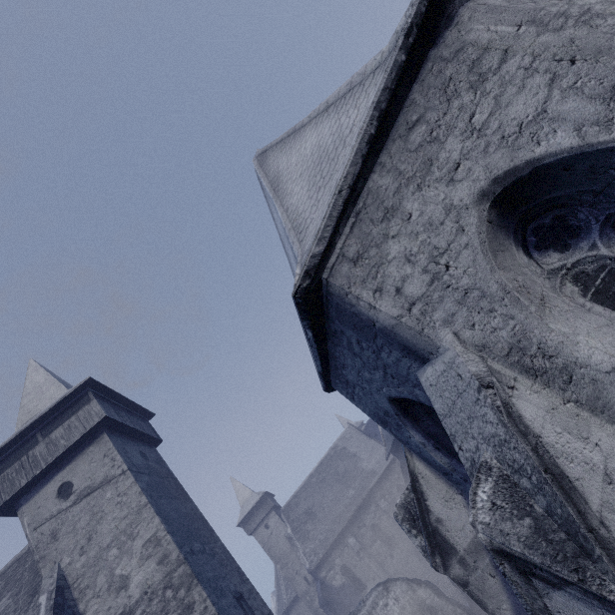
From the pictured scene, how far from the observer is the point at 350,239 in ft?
10.4

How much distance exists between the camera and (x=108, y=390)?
38.9 feet

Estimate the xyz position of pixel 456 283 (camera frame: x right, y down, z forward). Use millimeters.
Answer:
(1237, -204, 2665)

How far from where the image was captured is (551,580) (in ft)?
5.41

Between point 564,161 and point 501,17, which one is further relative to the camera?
point 501,17

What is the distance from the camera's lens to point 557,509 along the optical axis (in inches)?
68.3

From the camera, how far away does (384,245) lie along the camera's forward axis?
300 cm

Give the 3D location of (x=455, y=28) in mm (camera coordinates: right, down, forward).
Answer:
(1281, -2410, 2776)

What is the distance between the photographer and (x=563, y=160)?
7.68 feet

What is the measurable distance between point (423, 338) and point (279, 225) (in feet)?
13.7

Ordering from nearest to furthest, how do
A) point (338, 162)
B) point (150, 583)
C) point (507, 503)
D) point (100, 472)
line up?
point (507, 503), point (338, 162), point (150, 583), point (100, 472)

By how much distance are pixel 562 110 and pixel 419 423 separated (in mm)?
3625

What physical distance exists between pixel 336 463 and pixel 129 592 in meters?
31.1

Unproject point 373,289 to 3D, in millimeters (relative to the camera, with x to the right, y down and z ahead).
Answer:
(634, -178, 3055)

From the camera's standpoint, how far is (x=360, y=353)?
3.86 meters

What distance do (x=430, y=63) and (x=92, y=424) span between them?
12.5 metres

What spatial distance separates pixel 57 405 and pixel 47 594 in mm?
5084

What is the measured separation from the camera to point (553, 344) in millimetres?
2342

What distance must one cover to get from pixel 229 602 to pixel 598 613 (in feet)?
32.7

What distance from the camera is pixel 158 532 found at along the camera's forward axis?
8.69 m

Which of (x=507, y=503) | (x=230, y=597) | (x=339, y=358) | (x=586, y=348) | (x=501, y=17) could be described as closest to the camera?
(x=507, y=503)

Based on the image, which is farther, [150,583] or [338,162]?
[150,583]
